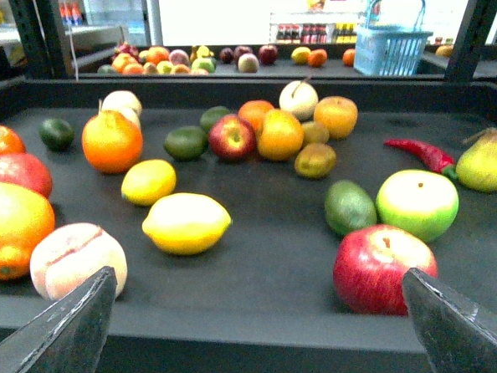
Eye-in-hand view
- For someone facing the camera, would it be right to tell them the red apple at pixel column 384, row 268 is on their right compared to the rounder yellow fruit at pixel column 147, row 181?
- no
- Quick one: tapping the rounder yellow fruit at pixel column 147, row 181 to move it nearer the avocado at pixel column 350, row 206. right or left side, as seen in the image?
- left
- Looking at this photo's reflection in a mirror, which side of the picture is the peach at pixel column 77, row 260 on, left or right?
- right
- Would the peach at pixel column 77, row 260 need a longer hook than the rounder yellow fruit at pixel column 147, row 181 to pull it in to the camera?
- no
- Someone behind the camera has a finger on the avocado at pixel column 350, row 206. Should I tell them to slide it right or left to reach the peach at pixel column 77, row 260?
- left
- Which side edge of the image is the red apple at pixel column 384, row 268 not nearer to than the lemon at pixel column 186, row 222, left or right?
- left
